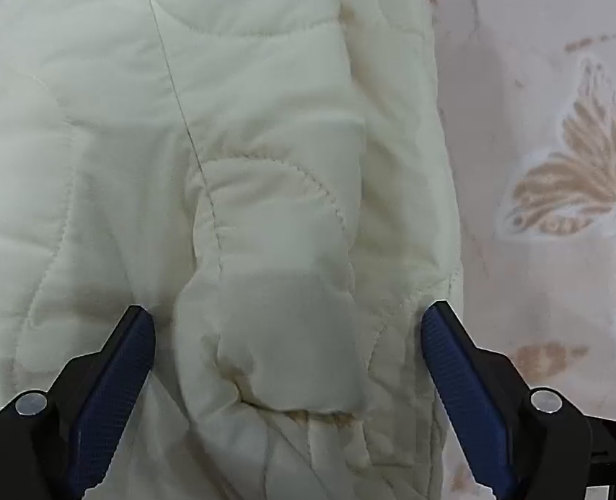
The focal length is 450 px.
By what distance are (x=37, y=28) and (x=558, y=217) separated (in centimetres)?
21.4

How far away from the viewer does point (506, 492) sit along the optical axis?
6.3 centimetres

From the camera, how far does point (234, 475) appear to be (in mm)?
102

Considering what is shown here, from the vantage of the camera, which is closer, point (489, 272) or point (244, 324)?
point (244, 324)

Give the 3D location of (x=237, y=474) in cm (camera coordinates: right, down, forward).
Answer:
(-1.7, 5.7, 10.1)

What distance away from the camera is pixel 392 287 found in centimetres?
12.3

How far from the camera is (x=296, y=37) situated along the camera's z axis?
0.110 meters

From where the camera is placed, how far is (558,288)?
163mm

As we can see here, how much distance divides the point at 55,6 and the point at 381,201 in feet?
0.414

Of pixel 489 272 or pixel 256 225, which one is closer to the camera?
pixel 256 225

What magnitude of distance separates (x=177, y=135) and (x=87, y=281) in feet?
0.156

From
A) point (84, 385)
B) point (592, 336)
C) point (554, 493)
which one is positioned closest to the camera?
point (554, 493)

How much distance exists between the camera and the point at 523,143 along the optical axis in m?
0.181

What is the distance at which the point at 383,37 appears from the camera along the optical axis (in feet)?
0.464

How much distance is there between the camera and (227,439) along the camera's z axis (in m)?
0.102

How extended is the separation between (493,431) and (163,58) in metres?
0.120

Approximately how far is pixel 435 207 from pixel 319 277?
4.7cm

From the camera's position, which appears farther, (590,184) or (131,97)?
(590,184)

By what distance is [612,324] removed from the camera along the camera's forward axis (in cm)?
15.2

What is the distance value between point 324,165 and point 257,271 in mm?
30

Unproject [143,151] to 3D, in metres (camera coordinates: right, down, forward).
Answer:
(-0.045, -0.026, 0.113)

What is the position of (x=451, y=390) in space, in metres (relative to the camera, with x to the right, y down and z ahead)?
(0.033, 0.033, 0.096)

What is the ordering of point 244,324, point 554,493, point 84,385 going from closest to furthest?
point 554,493, point 84,385, point 244,324
